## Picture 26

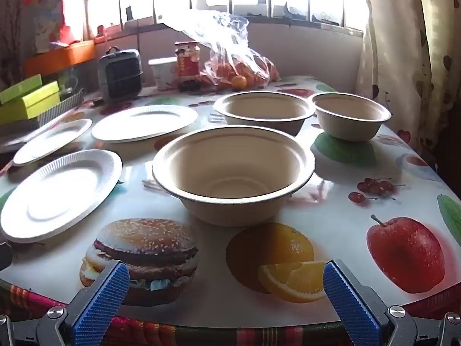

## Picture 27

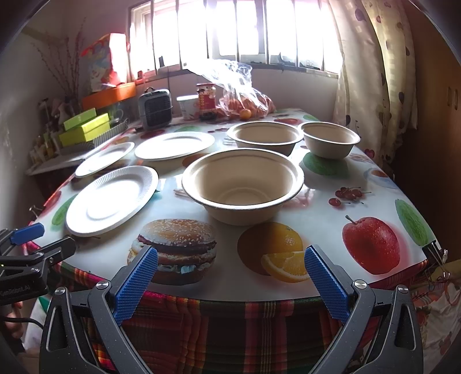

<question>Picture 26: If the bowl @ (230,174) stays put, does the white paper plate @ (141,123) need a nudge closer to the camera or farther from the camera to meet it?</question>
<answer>Closer.</answer>
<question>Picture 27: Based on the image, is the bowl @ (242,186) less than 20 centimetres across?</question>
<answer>Yes.</answer>
